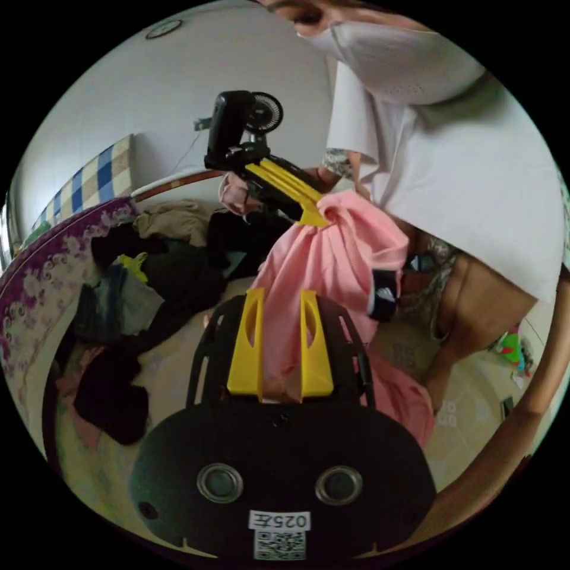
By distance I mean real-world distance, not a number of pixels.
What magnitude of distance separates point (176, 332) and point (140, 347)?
0.172 meters

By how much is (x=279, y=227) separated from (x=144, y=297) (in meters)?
0.783

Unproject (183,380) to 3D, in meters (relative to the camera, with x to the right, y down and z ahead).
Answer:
(-0.329, 0.283, 0.430)

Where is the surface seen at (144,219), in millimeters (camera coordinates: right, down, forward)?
(-853, -432, 731)

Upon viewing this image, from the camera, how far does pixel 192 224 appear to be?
825 mm

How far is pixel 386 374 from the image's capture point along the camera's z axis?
1.330 feet

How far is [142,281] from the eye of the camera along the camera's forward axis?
1.782ft

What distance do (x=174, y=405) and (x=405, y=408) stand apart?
65.2 cm

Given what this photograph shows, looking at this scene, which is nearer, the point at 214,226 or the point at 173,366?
the point at 173,366

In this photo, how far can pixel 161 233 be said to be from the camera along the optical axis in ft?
2.489

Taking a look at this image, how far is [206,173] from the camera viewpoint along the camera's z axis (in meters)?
0.882

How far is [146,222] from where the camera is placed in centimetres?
73.9

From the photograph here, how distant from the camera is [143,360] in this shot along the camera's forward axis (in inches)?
18.65

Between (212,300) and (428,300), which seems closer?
(428,300)

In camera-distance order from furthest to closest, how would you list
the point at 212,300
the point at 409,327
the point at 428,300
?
the point at 212,300 → the point at 409,327 → the point at 428,300

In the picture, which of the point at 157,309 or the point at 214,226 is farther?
the point at 214,226

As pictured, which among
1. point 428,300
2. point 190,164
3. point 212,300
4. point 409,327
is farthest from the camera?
point 190,164

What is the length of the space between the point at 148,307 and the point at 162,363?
0.243 metres

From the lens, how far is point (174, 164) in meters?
1.006

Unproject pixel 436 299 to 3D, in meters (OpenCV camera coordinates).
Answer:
(0.411, 0.022, 0.348)

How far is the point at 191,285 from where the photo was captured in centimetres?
68.1

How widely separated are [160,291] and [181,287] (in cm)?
9.9

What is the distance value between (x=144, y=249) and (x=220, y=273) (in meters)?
0.473
